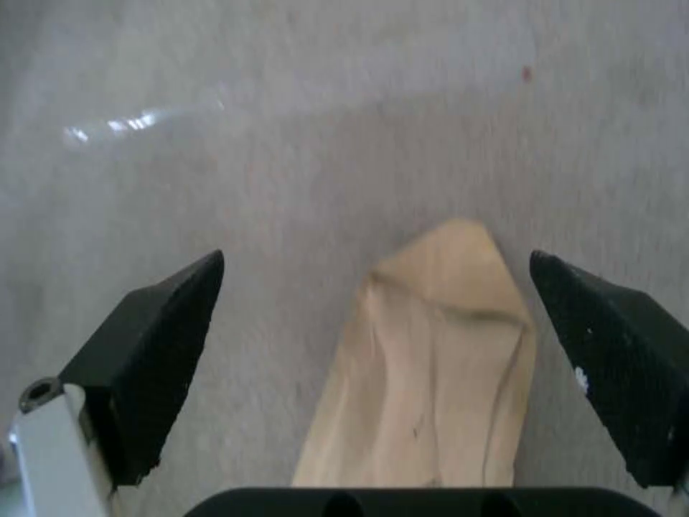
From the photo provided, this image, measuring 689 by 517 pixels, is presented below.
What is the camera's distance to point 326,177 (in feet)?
0.864

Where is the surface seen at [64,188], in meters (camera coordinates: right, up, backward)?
(-0.288, 0.054, -0.356)

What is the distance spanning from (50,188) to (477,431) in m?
0.438

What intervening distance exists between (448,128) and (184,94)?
0.252 m

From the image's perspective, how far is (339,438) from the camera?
197 millimetres

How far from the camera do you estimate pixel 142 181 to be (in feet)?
1.047

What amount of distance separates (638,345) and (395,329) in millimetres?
133

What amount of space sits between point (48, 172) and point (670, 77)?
55.1cm

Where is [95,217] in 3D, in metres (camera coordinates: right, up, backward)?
(-0.234, 0.029, -0.326)

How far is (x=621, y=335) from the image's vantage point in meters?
0.083

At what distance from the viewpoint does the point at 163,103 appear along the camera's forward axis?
344 mm

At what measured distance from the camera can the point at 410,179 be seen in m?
0.248

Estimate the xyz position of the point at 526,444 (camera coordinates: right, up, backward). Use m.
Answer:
(0.108, -0.083, -0.206)

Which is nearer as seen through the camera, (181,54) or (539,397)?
(539,397)

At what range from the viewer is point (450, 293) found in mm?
201

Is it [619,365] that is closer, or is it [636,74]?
[619,365]

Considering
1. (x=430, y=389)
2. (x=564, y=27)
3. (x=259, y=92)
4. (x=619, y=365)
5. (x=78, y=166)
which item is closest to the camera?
(x=619, y=365)

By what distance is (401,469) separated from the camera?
0.601ft

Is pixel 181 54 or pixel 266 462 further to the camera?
pixel 181 54

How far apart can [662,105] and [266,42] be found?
30.2 centimetres

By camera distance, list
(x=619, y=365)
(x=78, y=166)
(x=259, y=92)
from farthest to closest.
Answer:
(x=78, y=166) → (x=259, y=92) → (x=619, y=365)

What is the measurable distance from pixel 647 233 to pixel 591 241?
30mm

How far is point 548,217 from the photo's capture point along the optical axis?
0.235 meters
